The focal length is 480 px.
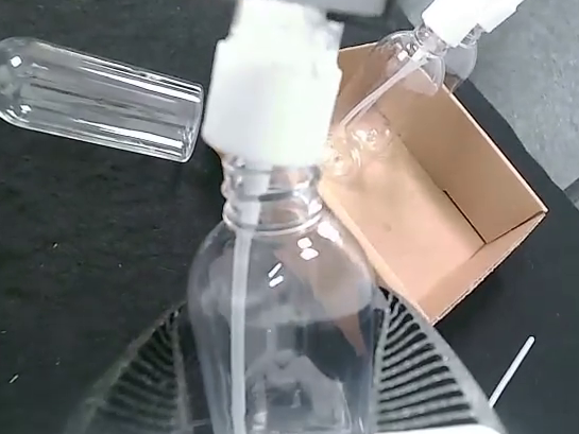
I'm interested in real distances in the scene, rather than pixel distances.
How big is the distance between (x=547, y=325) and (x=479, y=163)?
0.392ft

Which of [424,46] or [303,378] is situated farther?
[424,46]

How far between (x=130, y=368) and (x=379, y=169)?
26.3 cm

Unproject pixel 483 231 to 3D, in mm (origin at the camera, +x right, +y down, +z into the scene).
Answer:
(138, 11, 341)

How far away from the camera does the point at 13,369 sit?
0.634 feet

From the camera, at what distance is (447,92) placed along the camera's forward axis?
0.309m

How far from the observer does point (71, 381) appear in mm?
199

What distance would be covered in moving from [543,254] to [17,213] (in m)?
0.345

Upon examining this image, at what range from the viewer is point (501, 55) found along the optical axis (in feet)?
1.670

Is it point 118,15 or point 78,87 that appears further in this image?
point 118,15

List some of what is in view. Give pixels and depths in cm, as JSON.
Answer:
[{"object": "held bottle", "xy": [285, 283], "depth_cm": 10.8}]

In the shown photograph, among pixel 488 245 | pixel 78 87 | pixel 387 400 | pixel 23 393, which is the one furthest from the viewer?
pixel 488 245

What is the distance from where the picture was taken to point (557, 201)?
401 mm

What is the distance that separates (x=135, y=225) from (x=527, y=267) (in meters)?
0.272

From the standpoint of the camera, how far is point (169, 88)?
0.817ft

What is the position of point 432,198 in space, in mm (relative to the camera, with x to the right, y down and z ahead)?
(103, -13, 345)

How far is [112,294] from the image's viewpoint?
0.222 metres

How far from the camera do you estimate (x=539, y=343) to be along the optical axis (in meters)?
0.315
